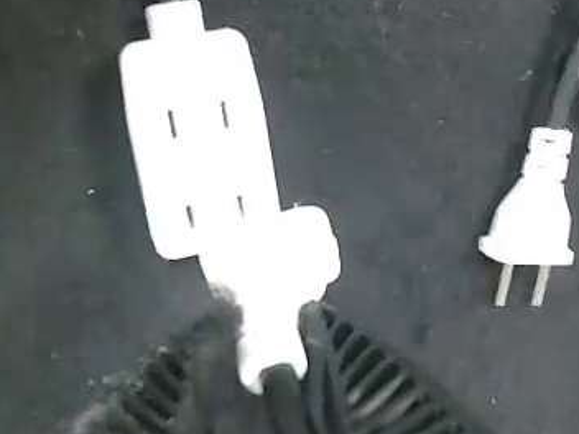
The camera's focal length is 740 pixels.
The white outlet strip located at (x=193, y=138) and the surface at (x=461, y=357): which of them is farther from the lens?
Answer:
That would be the surface at (x=461, y=357).
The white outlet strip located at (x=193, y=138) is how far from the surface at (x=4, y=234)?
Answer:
Around 2.0 inches, point to point.
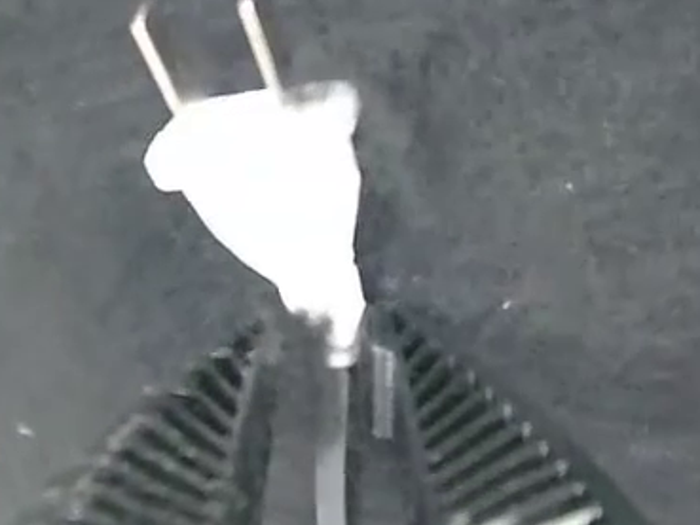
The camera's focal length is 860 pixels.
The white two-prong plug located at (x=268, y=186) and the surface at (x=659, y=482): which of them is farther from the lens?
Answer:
That would be the surface at (x=659, y=482).
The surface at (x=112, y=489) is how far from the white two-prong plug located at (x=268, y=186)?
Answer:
Around 1.5 inches, point to point.
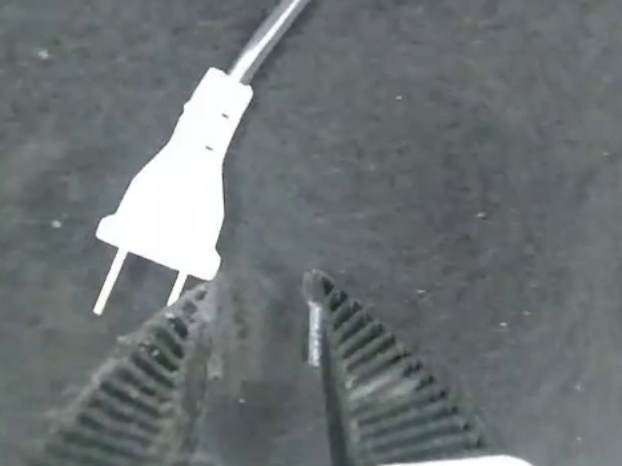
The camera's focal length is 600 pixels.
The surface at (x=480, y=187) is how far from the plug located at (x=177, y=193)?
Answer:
Around 2.7 inches, point to point.
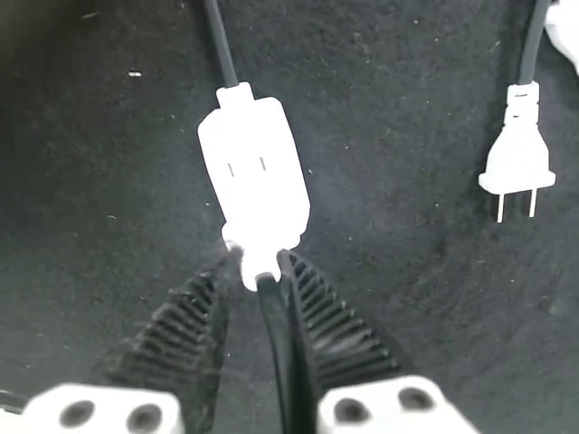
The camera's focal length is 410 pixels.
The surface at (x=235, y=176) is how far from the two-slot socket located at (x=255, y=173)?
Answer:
Around 0.3 inches, point to point.
